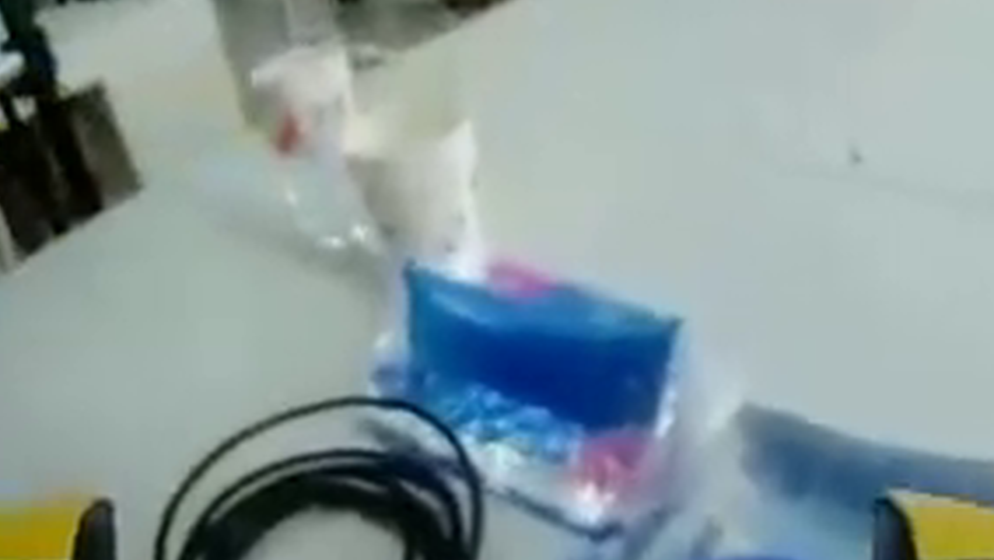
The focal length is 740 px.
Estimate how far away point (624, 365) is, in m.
0.249
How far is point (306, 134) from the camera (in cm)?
40.3
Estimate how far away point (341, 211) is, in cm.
47.1
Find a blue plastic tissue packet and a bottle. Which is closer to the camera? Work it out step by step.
Blue plastic tissue packet: at (547, 372), depth ≈ 26.8 cm
Bottle: at (288, 43), depth ≈ 39.8 cm
Depths: 26.8 < 39.8
Closer: blue plastic tissue packet
